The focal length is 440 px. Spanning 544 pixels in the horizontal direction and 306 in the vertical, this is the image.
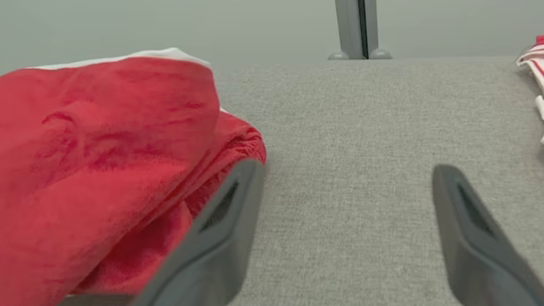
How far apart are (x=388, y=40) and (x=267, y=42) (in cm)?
20.6

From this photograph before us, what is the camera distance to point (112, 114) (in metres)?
0.20

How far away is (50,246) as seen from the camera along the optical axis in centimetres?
19.0

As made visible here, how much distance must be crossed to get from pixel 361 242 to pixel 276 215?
53 mm

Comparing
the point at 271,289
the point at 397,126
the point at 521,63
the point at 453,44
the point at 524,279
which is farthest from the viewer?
the point at 453,44

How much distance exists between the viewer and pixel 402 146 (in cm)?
27.9

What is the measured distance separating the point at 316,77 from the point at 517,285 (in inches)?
13.70

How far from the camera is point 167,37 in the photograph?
2.639ft

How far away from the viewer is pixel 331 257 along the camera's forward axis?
218mm

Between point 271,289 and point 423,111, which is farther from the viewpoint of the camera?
point 423,111

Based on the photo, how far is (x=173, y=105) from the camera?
204mm

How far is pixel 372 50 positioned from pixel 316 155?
1.554ft

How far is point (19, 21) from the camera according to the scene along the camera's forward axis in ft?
2.91

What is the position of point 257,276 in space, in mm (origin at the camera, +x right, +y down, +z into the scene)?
(-7, 61, 220)

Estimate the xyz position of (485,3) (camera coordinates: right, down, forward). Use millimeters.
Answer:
(316, -227, 604)

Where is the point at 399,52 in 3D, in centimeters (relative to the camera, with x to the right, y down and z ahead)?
(20.9, -16.8, 69.4)

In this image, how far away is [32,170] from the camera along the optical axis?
8.09 inches

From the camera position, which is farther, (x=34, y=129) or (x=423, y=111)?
(x=423, y=111)

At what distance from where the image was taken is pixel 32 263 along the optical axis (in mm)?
187

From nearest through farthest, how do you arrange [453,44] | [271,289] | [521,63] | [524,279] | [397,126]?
1. [524,279]
2. [271,289]
3. [397,126]
4. [521,63]
5. [453,44]

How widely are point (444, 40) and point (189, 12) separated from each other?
42.5cm

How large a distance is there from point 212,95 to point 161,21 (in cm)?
63.1
